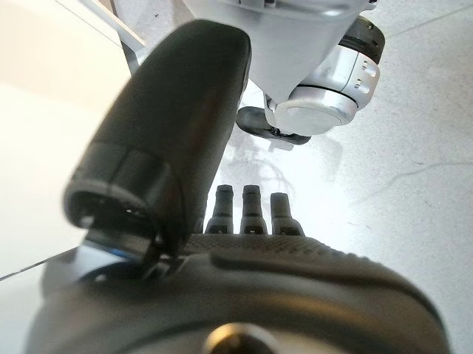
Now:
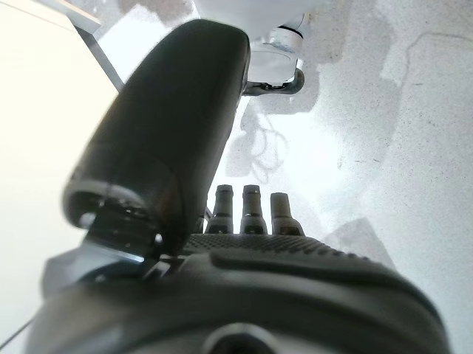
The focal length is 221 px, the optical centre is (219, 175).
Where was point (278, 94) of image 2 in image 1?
[285, 141]
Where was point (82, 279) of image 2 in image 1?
on the gripper
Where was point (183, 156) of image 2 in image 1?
on the gripper
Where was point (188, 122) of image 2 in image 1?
on the gripper
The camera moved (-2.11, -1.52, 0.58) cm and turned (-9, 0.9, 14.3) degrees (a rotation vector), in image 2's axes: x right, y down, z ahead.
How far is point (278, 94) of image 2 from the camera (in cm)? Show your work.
In image 1: (285, 141)
Lens distortion: small
Corrected for the turn = (285, 141) rotated by (9, -0.9, -14.3) degrees = (269, 89)
Parallax in x = 269 − 278 = -9 px, too small to triangulate
Depth by eye ≈ 56.1 cm
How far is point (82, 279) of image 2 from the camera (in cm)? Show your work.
In image 1: it moves with the camera, so can't triangulate
Depth by eye ≈ 5.7 cm
